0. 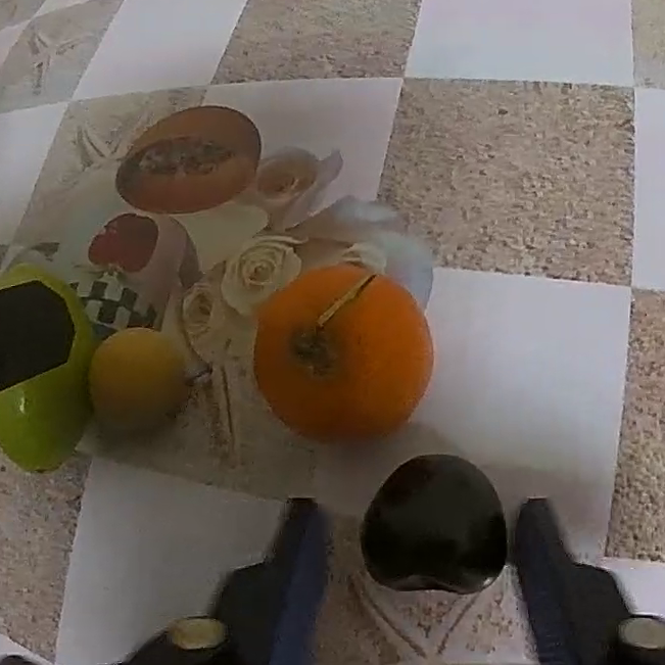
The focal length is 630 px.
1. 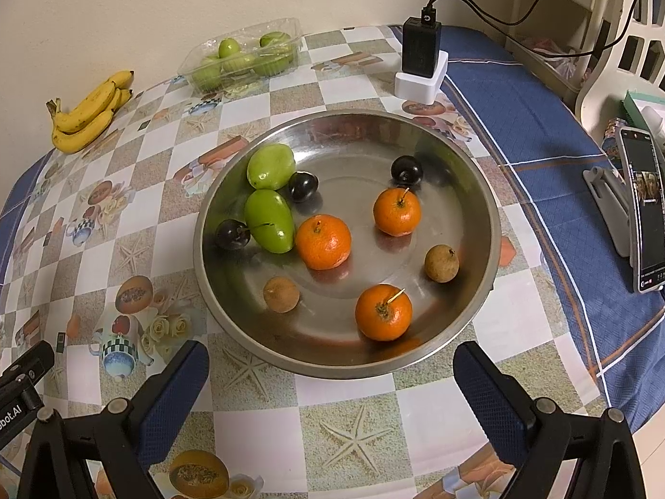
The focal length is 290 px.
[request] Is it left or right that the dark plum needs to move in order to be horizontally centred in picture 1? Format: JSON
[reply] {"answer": "right"}
